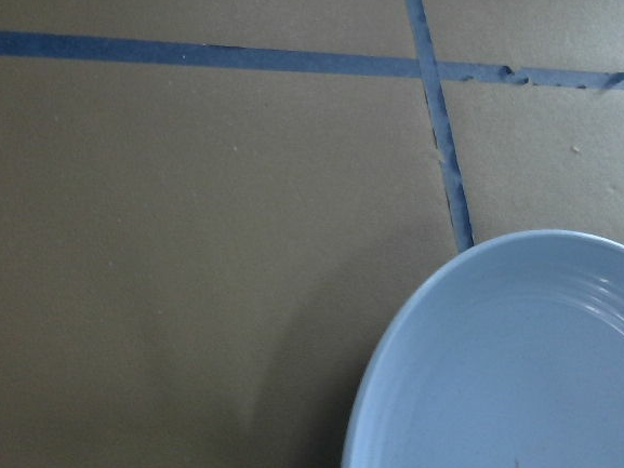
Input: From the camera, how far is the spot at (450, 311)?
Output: Around 0.190 m
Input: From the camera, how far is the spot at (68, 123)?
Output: Around 0.177 m
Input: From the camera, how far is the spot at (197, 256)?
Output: Around 0.181 m
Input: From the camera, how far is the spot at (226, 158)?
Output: Around 0.194 m
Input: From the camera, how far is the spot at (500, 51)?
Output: Around 0.258 m
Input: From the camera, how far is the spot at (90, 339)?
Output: Around 0.162 m
